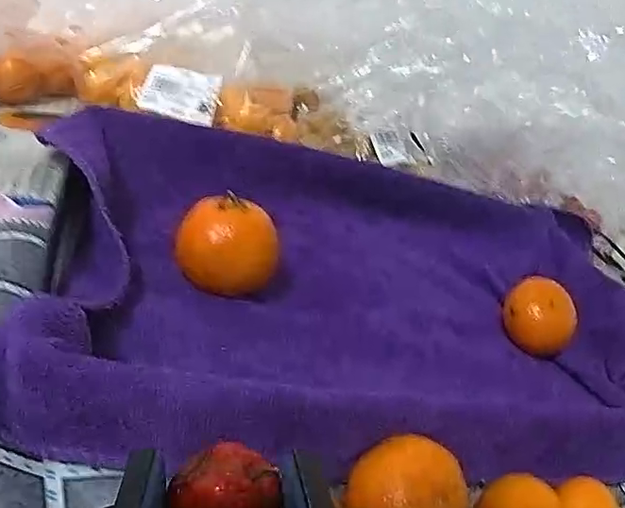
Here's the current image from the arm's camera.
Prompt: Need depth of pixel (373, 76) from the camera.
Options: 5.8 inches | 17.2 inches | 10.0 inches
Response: 17.2 inches

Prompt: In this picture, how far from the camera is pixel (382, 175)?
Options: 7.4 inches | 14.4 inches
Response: 14.4 inches

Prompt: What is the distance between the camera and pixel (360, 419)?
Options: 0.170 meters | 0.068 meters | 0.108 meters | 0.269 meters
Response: 0.170 meters

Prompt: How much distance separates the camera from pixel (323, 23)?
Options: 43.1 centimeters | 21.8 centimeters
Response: 43.1 centimeters

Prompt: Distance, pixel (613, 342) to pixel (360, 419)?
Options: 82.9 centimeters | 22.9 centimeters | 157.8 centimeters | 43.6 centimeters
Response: 22.9 centimeters

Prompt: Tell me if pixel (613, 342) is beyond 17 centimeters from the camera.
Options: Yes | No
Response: Yes

